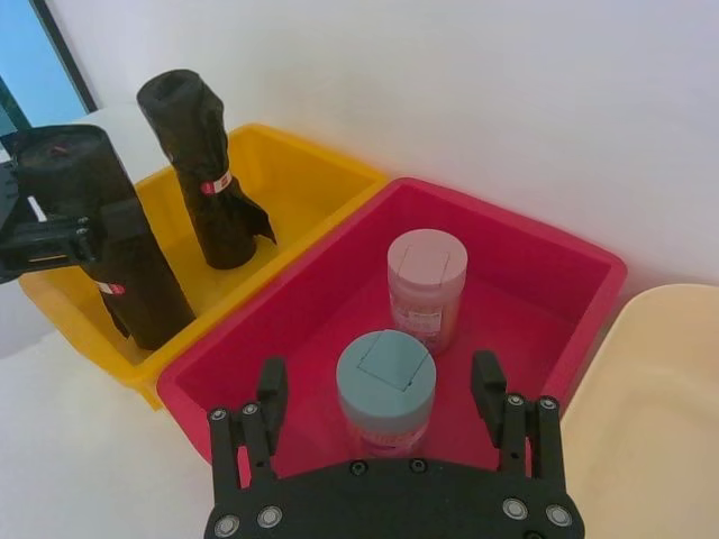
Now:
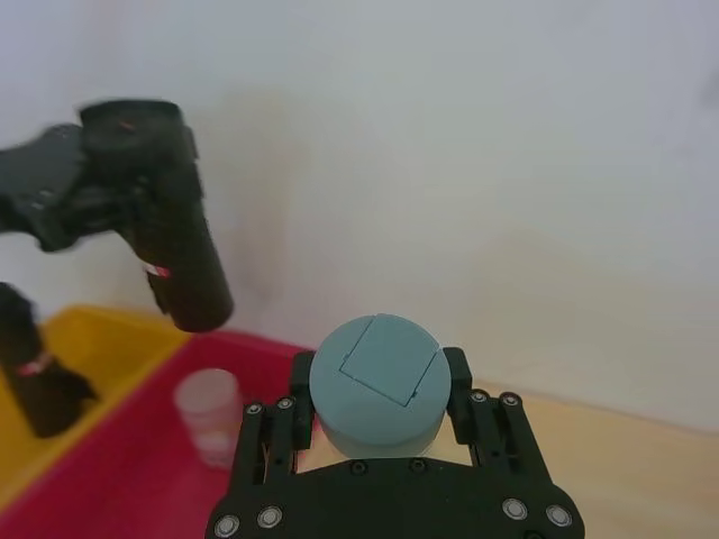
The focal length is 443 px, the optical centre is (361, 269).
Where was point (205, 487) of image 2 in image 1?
hidden
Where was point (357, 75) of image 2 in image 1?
out of view
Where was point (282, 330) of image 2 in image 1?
[521, 195]
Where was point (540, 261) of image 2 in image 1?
out of view
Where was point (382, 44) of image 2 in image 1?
out of view
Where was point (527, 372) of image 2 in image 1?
out of view
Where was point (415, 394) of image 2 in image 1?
moved
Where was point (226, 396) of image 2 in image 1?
[456, 271]
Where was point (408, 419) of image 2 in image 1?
moved
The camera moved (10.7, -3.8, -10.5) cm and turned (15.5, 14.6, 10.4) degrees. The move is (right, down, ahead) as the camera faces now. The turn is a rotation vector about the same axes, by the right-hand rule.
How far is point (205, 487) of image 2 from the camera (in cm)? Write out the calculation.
In image 1: hidden, so can't triangulate
Depth ≈ 38.3 cm
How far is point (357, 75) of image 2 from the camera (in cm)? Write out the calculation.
In image 1: out of view, so can't triangulate
Depth ≈ 29.5 cm
